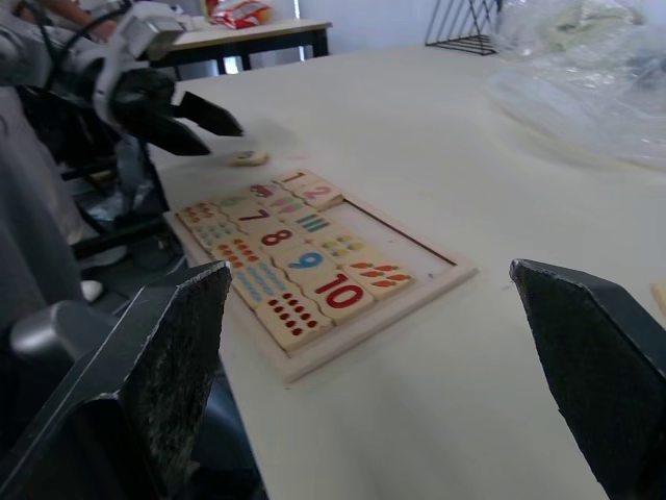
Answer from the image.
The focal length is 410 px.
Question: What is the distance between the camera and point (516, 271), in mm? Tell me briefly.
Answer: Approximately 94 millimeters.

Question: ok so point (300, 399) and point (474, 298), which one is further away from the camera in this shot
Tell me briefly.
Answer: The more distant is point (474, 298).

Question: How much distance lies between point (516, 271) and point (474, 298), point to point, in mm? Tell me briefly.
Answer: Somewhere around 127 millimeters.

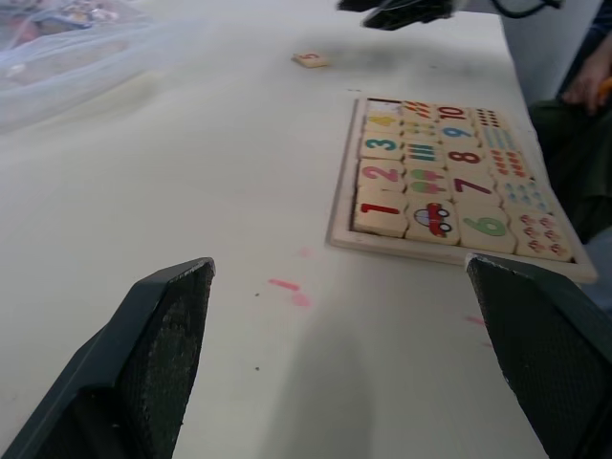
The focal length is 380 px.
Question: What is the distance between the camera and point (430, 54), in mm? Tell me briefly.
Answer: Approximately 457 millimeters.

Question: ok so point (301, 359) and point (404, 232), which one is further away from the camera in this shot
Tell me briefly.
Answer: The more distant is point (404, 232).

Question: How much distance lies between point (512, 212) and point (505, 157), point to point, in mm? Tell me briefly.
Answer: Somewhere around 67 millimeters.

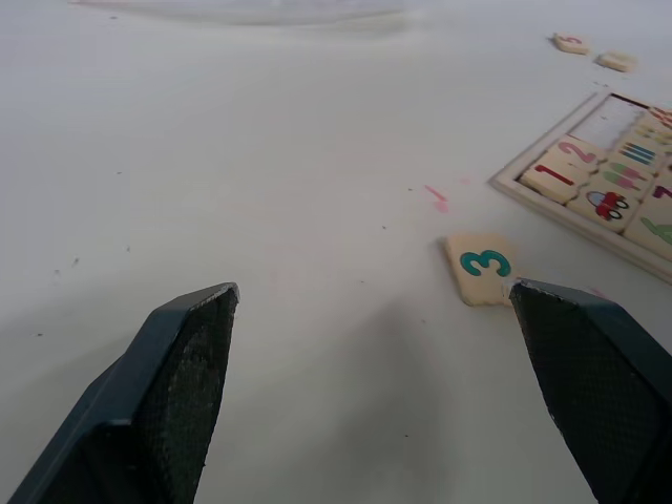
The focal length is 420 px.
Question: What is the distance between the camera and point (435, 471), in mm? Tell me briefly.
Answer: Approximately 113 millimeters.

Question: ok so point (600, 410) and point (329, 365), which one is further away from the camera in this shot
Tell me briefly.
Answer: The more distant is point (329, 365).

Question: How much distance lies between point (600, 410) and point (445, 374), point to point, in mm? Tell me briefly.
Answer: Somewhere around 68 millimeters.

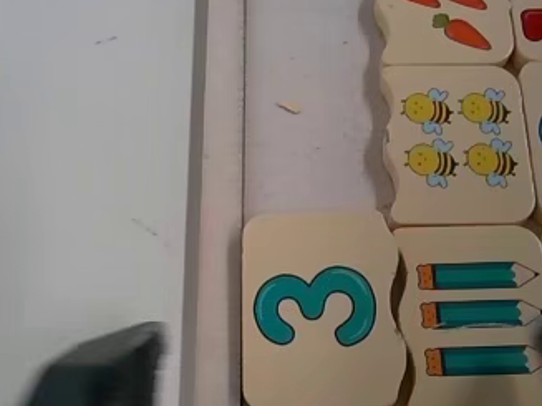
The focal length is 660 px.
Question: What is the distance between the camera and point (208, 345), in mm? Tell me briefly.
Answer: Approximately 115 millimeters.

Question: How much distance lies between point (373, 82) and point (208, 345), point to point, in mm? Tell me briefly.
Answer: Somewhere around 64 millimeters.

